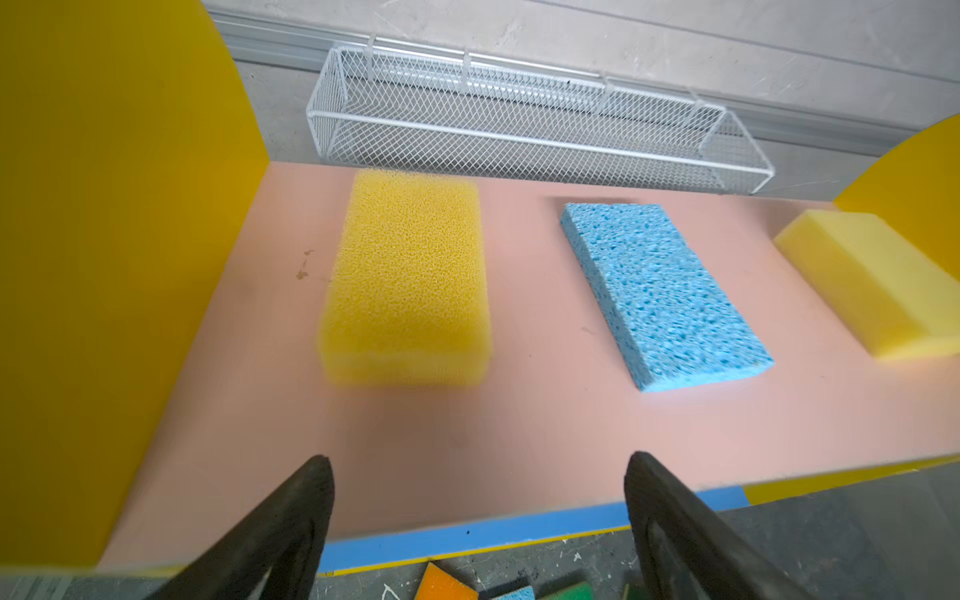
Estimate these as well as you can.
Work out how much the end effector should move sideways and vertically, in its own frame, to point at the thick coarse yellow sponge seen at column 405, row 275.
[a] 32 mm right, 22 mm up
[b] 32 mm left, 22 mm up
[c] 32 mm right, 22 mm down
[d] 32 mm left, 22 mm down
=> b
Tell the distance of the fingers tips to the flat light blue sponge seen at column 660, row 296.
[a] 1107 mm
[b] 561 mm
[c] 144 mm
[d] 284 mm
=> c
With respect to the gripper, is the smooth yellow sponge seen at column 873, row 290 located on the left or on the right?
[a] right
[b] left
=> a
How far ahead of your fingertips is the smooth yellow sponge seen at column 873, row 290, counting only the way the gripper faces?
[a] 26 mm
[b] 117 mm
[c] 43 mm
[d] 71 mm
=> b
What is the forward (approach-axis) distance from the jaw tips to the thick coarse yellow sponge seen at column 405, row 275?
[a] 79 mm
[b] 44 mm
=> a
